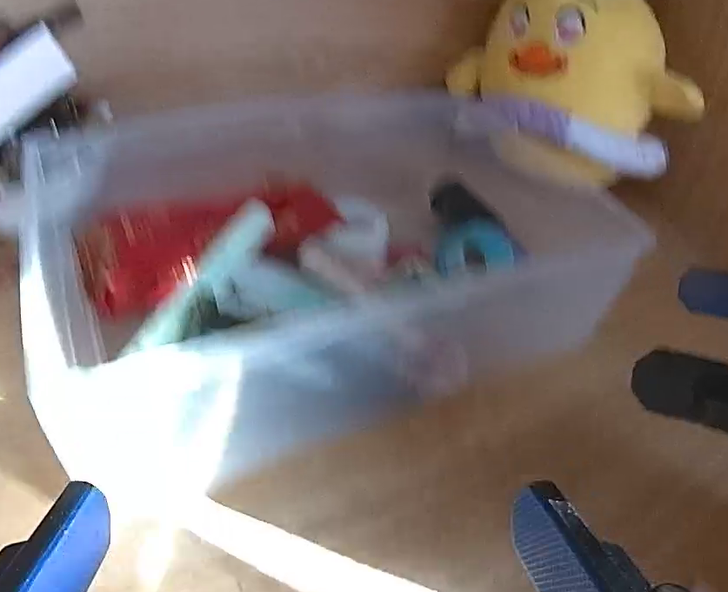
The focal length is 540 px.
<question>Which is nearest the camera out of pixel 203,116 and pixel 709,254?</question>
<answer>Pixel 203,116</answer>
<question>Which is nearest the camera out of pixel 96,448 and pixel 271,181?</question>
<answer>Pixel 96,448</answer>
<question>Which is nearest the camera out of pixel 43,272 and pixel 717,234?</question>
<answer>Pixel 43,272</answer>
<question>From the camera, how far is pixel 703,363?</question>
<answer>12.4 cm</answer>
